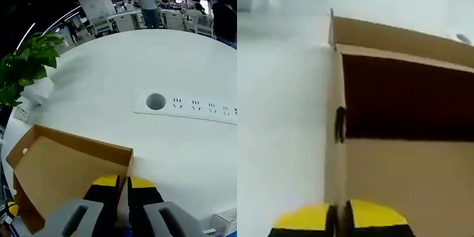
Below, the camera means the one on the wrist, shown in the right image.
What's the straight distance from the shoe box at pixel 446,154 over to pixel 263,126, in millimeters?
~202 mm
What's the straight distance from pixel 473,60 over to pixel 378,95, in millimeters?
~261 mm
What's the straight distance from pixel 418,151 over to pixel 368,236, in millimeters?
~175 mm
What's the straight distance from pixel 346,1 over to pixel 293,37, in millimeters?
~208 mm
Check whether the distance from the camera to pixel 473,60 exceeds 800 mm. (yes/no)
No.
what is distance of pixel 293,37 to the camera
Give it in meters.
Around 0.354 m.
